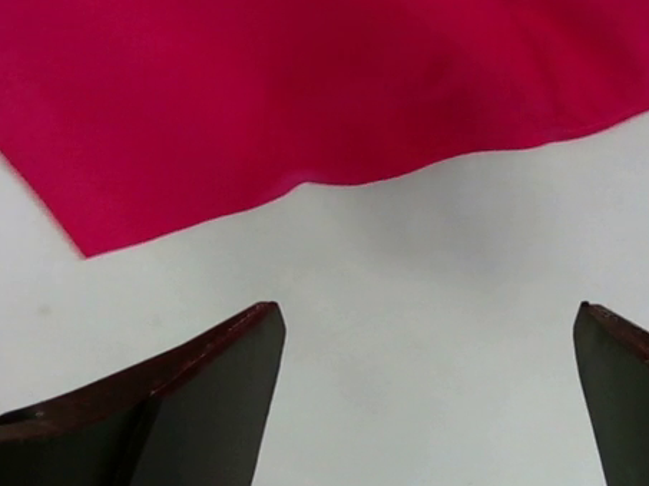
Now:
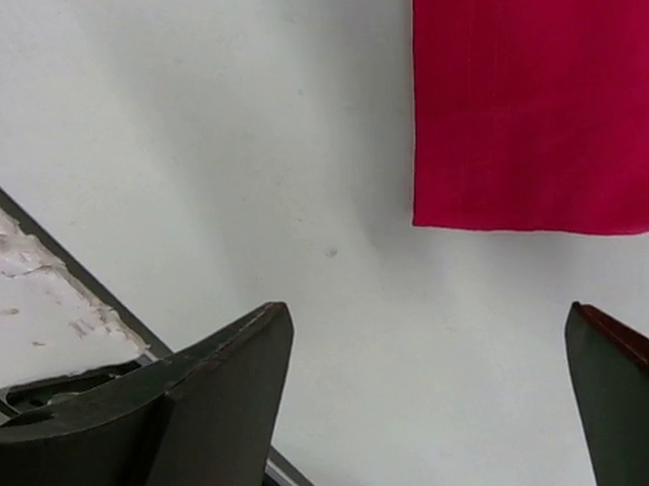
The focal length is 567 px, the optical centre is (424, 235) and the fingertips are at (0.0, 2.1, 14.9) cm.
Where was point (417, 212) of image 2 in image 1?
[82, 246]
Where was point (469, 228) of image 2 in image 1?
[137, 242]
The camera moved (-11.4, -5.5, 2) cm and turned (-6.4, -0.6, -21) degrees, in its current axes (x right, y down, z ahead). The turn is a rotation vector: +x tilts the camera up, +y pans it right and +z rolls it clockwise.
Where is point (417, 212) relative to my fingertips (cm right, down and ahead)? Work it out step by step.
Match in image 1: (82, 246)
Lens distortion: small
With the camera's turn undone = (82, 246) rotated by (6.4, 0.6, 21) degrees = (115, 60)
Parallax in x = 115 - 417 = -302 px
Pixels from centre = 115 - 424 = -309 px
Depth = (focal length * move right - pixels from centre * move ahead) / parallax = (567 * (-11.4) - (-309) * 2) / (-302) = (-6463.8 - (-618)) / (-302) = -5845.8 / (-302) = 19.4 cm
Right of the camera = (x - centre x) * depth / focal length = (417 - 424) * 19.4 / 567 = -0.2 cm
Down from the camera = (y - centre y) * depth / focal length = (212 - 235) * 19.4 / 567 = -0.8 cm
Offset = (right, down, depth) - fingertips = (-0.2, -0.8, 19.4) - (0.0, 2.1, 14.9) = (-0.2, -2.9, 4.5) cm
Would the fingertips close on that exact spot? no
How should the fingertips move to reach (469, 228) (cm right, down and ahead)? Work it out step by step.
Match in image 1: (137, 242)
Lens distortion: small
With the camera's turn undone = (137, 242) rotated by (6.4, 0.6, 21) degrees = (168, 76)
Parallax in x = 168 - 469 = -301 px
Pixels from centre = 168 - 424 = -256 px
Depth = (focal length * move right - pixels from centre * move ahead) / parallax = (567 * (-11.4) - (-256) * 2) / (-301) = (-6463.8 - (-512)) / (-301) = -5951.8 / (-301) = 19.8 cm
Right of the camera = (x - centre x) * depth / focal length = (469 - 424) * 19.8 / 567 = 1.6 cm
Down from the camera = (y - centre y) * depth / focal length = (228 - 235) * 19.8 / 567 = -0.2 cm
Offset = (right, down, depth) - fingertips = (1.6, -0.2, 19.8) - (0.0, 2.1, 14.9) = (1.6, -2.3, 4.9) cm
Would the fingertips close on that exact spot? no
